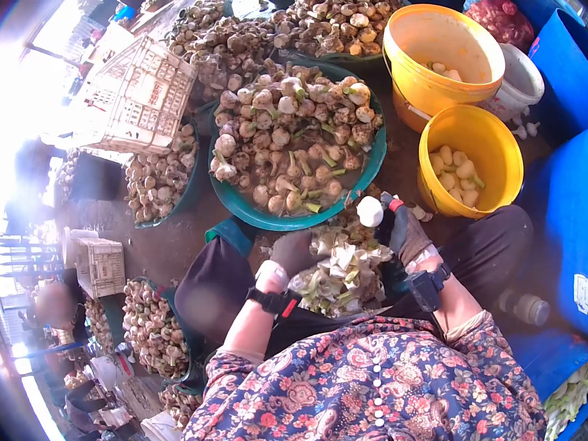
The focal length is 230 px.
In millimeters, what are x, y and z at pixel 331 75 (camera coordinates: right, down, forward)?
(102, -430, 567)

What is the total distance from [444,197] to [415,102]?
274 millimetres

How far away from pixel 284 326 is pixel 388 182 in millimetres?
519

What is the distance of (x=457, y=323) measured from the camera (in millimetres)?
267

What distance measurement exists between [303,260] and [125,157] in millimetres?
1726

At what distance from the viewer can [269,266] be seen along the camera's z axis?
0.389 meters

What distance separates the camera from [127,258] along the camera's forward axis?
1.238 meters

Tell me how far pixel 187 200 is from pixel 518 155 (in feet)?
3.942

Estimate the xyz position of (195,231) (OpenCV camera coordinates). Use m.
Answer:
(-0.449, 0.049, 0.963)

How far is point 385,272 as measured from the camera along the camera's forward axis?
0.622m

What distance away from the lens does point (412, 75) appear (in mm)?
359

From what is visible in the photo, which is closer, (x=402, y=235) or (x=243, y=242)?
(x=402, y=235)

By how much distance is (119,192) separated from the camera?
1260mm

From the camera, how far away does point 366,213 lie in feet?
1.259

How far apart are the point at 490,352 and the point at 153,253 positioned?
1404 mm

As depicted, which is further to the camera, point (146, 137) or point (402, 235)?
point (146, 137)

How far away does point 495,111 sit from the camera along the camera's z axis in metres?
0.478

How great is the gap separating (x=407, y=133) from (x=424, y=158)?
290 mm

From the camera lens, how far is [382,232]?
0.401 m

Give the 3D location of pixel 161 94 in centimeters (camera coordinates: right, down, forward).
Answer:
(-43.1, -39.9, 55.1)
